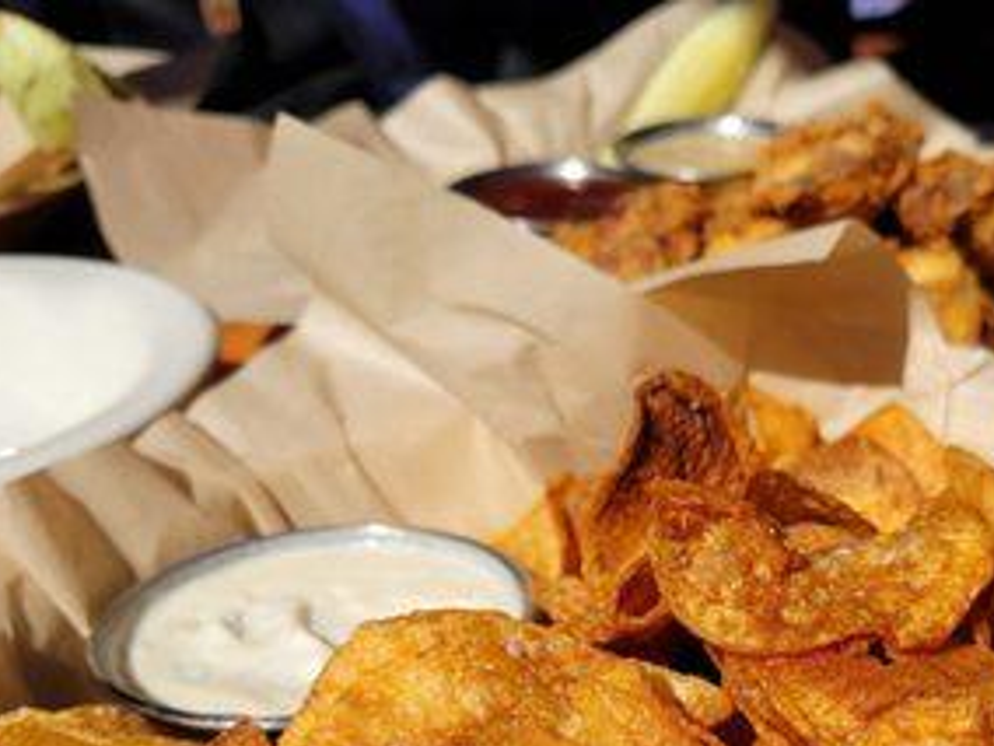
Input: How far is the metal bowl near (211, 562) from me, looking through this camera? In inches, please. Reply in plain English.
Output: From the viewpoint of this photo, the metal bowl near (211, 562) is 18.8 in away.
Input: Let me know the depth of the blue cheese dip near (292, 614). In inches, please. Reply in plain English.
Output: The distance from the camera to the blue cheese dip near (292, 614) is 18.2 in.
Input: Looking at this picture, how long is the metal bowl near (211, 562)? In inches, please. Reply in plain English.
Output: Along its longest axis, the metal bowl near (211, 562) measures 2.7 in.
